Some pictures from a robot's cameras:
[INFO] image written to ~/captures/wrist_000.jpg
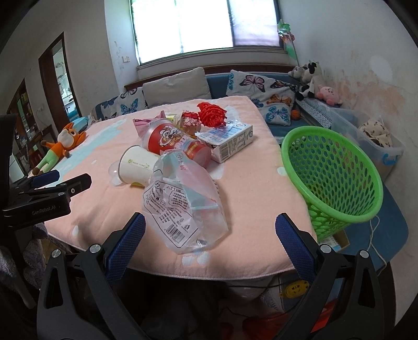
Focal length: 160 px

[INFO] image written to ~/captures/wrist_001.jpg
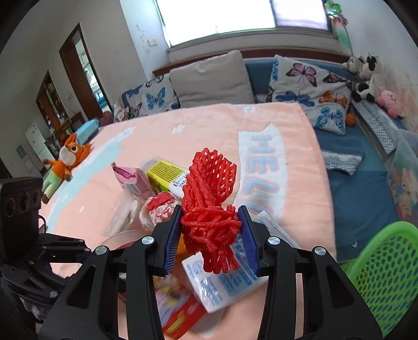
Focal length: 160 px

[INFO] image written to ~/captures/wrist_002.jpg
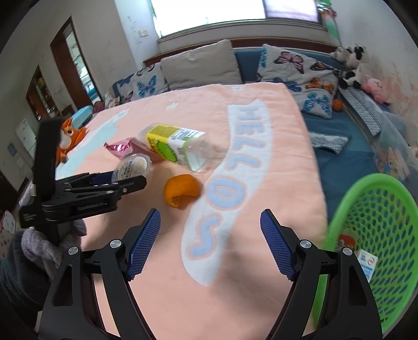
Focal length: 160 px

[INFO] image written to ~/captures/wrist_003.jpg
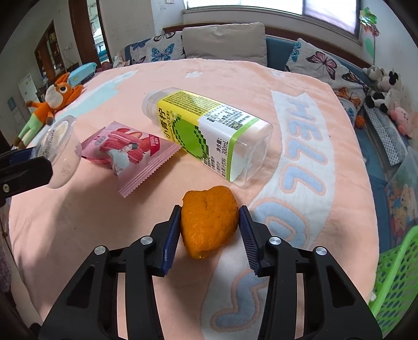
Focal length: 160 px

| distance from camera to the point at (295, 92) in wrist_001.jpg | 83.4 cm |
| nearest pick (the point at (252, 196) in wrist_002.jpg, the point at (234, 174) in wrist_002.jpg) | The point at (252, 196) in wrist_002.jpg |
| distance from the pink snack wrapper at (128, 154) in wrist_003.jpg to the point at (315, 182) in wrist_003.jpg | 18.9 cm |
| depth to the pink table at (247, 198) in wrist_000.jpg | 22.9 cm |
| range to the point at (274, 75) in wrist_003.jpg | 31.7 cm |
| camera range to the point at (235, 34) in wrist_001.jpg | 128.7 cm |
